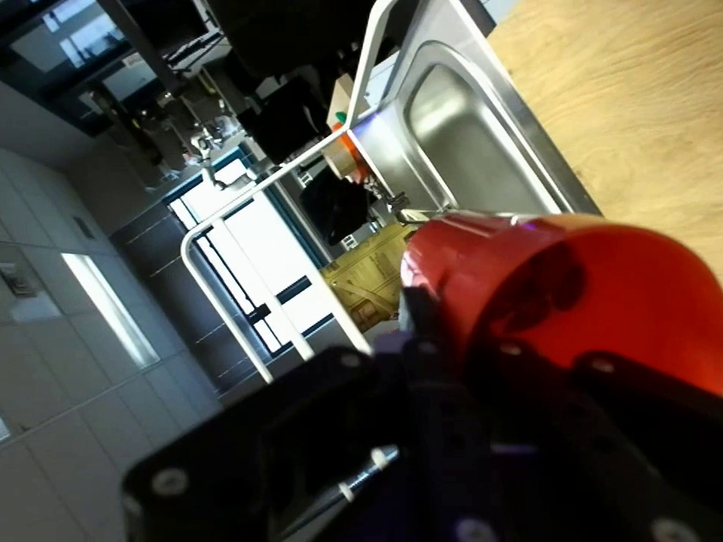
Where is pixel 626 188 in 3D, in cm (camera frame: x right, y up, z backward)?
(23.6, 7.4, -51.3)

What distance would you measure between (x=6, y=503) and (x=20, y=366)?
2.631 ft

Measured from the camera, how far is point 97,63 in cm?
392.7

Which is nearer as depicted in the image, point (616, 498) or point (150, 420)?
point (616, 498)

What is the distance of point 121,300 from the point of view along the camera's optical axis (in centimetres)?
441.5

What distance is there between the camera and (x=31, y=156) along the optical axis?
4442 millimetres

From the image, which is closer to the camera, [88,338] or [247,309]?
[88,338]

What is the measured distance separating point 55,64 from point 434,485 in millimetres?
4589

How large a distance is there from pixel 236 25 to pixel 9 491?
209.2 centimetres

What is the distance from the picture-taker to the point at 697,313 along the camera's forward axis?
155mm

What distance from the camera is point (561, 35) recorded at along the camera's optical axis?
447mm

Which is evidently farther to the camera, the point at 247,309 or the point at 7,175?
the point at 247,309

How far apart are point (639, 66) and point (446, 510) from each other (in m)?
0.414

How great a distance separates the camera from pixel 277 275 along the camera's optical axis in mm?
4989

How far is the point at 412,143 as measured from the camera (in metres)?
0.926

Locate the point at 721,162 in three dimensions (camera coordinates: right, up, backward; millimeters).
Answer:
(246, 75, -398)

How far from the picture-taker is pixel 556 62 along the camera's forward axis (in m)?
0.475

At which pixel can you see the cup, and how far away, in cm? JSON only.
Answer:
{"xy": [638, 301], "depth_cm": 16.9}
